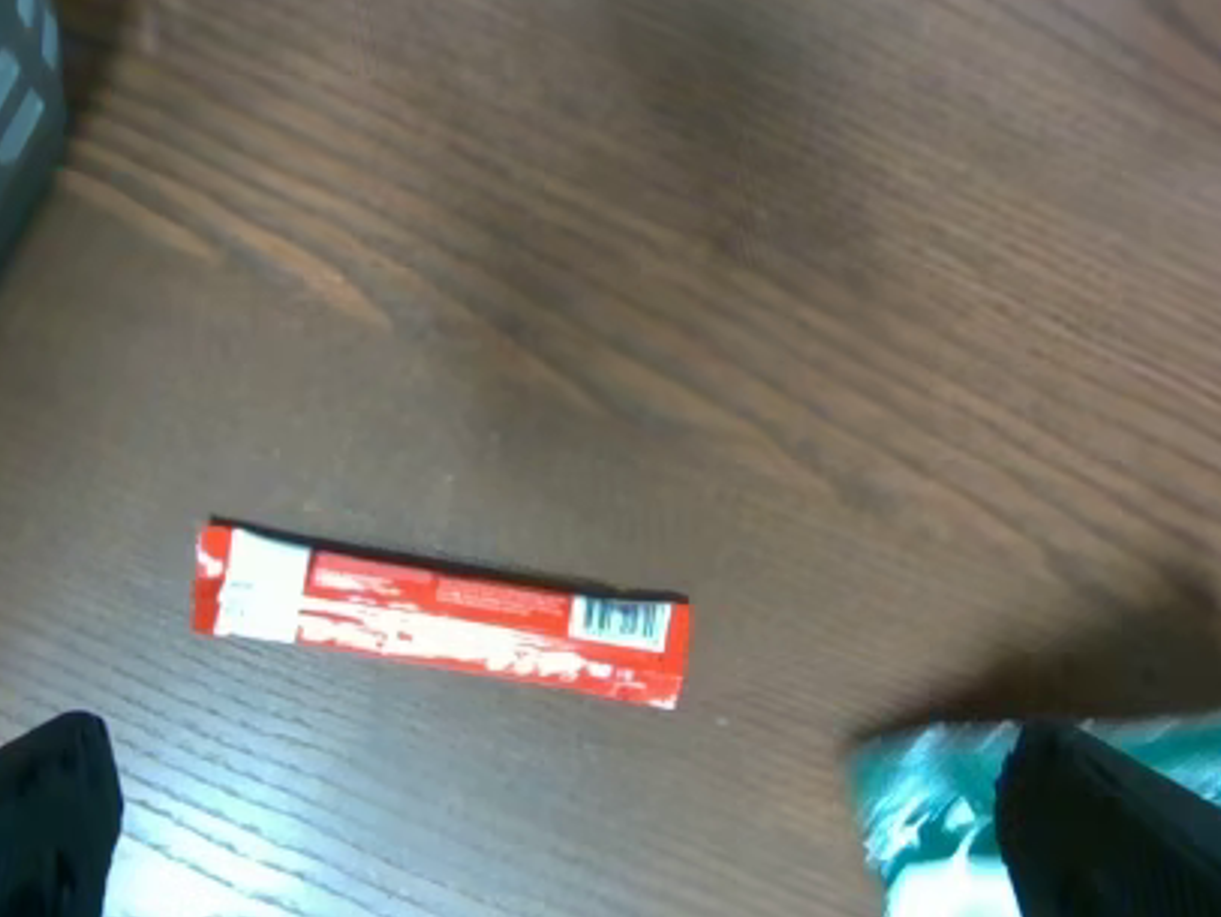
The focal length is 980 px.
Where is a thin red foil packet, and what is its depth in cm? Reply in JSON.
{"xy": [548, 632], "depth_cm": 31.8}
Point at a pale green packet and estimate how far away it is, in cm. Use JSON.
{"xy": [936, 846], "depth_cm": 31.0}
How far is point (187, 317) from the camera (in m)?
0.321
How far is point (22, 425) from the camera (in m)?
0.311
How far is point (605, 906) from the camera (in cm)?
31.1
